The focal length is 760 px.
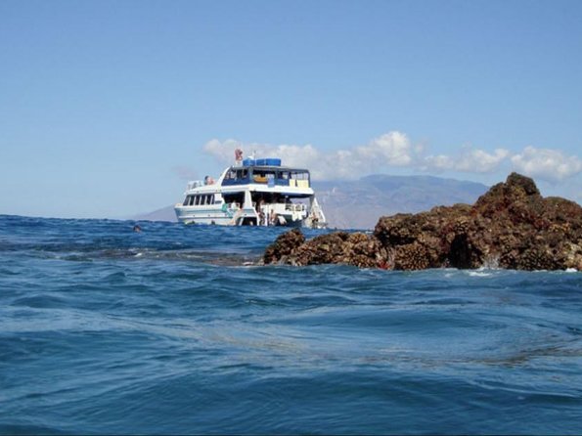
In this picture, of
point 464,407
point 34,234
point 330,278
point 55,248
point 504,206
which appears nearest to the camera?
point 464,407

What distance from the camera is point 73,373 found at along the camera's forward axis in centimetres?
550

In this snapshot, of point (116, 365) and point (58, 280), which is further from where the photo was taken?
point (58, 280)

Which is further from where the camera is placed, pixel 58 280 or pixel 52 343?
pixel 58 280

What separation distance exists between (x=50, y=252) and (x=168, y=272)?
6.51 meters

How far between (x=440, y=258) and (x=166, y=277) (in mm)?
5812

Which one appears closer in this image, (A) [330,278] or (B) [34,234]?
(A) [330,278]

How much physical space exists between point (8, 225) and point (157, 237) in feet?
34.5

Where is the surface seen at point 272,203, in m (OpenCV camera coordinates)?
(-1.45, -1.11, 58.92)

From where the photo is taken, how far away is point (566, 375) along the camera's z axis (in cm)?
560

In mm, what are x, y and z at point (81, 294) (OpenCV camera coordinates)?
(-2873, 1054, 10324)

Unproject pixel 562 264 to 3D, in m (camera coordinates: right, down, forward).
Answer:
(5.05, 0.86, 14.10)

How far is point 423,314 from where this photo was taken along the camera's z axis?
875cm

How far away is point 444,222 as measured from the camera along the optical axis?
15669mm

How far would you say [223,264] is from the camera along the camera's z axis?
16666 mm

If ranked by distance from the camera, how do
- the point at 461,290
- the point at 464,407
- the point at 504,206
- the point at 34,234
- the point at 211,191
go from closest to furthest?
the point at 464,407
the point at 461,290
the point at 504,206
the point at 34,234
the point at 211,191

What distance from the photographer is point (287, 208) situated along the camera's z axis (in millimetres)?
58284

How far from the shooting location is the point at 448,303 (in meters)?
9.93

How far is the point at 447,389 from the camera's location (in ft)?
16.4

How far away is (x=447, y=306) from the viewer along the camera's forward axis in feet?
31.3

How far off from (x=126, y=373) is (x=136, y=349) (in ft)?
2.90

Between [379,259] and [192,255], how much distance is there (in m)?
5.51

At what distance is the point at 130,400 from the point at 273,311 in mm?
4483
